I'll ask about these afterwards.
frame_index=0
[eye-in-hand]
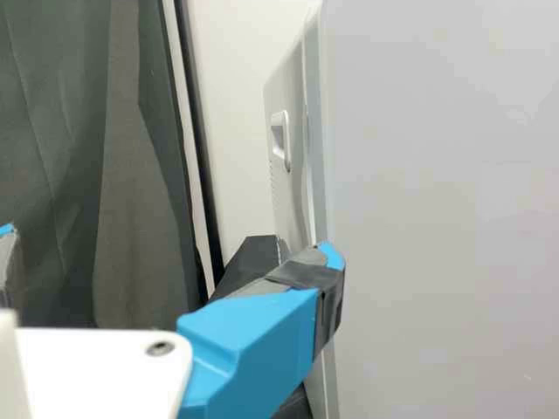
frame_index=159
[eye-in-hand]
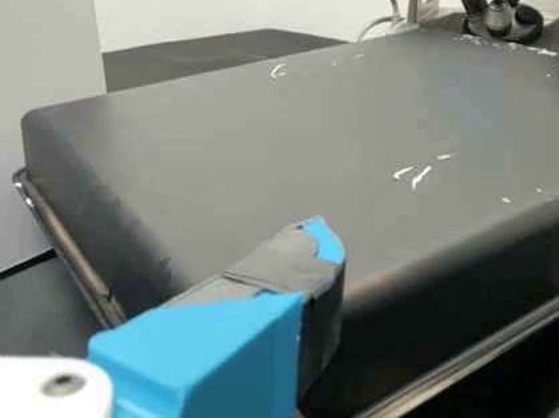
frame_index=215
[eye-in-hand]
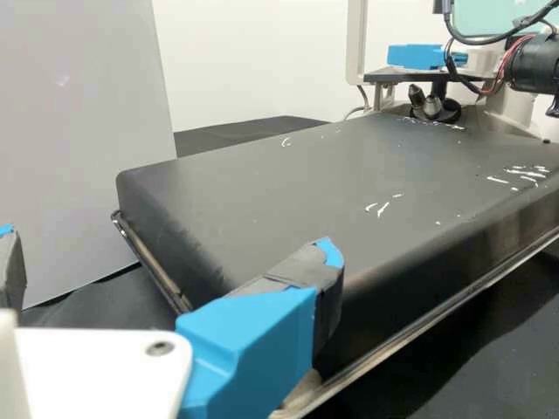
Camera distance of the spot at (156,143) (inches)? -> 14.8 in.
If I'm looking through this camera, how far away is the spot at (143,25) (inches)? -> 13.7 in.
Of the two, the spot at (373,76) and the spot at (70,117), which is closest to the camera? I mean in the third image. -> The spot at (70,117).
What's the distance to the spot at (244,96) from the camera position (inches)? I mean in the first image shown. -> 30.4 in.
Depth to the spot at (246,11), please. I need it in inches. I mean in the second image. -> 52.2 in.
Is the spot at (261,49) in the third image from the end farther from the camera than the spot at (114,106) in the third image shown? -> Yes.
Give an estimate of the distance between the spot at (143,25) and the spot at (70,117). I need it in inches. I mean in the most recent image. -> 4.1 in.
